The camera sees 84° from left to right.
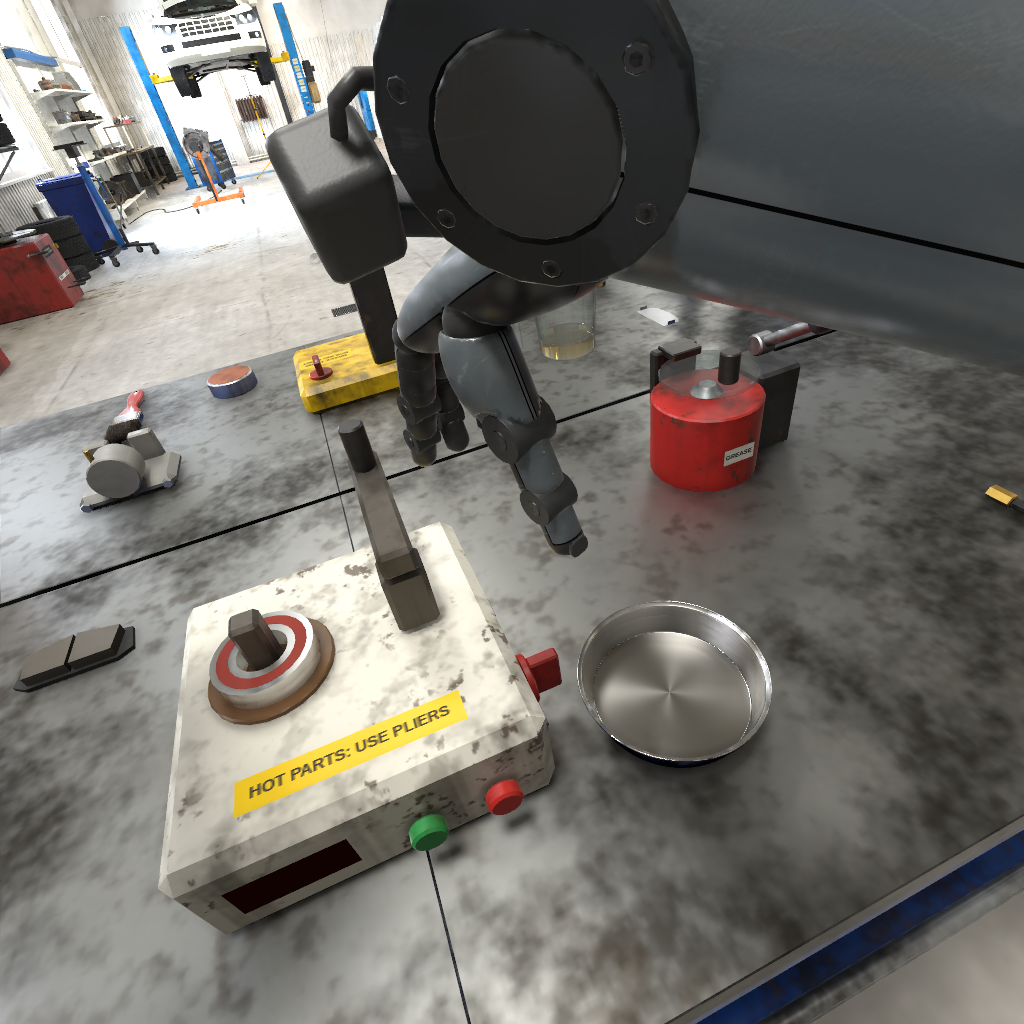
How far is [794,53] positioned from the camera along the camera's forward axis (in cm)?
5.9

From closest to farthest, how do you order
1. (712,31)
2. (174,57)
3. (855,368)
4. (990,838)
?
1. (712,31)
2. (990,838)
3. (855,368)
4. (174,57)

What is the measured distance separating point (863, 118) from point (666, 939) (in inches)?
17.04

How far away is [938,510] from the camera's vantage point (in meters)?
0.609

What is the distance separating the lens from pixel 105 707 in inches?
22.26

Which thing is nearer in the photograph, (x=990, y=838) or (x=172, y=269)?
(x=990, y=838)

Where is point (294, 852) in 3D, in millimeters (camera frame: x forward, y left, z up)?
(361, 138, -216)

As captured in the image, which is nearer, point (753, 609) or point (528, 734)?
point (528, 734)

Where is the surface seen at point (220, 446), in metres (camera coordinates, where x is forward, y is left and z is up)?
(0.968, 0.496, 0.112)

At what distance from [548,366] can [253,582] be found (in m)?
0.616

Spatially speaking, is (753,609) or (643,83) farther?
(753,609)

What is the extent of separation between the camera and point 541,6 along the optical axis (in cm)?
6.0

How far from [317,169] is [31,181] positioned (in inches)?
449.58

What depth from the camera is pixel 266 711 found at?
41.8 centimetres

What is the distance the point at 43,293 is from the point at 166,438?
637.3 cm

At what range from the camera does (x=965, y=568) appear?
545 mm

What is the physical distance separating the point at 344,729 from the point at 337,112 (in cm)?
39.1

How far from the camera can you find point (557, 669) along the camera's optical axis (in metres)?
0.466

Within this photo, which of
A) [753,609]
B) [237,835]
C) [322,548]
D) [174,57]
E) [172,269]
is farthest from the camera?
[174,57]

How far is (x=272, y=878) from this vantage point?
36.6 centimetres

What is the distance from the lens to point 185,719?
0.430 m

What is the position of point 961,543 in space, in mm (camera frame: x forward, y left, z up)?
(569, -450, -32)
